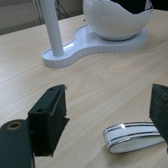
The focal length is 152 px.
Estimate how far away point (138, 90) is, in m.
0.198
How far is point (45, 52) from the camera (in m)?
0.277
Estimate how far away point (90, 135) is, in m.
0.147
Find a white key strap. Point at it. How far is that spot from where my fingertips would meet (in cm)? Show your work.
Where the fingertips would meet: pixel (110, 92), depth ≈ 11.2 cm
White key strap: pixel (134, 137), depth ≈ 12.1 cm
Ahead = object depth - fingertip depth = 12.1 - 11.2 = 0.9 cm
Right of the fingertips ≈ 2.0 cm
Down from the fingertips ≈ 3.6 cm
Distance = sqrt(ahead^2 + right^2 + down^2) = sqrt(0.9^2 + 2.0^2 + 3.6^2) = 4.2 cm
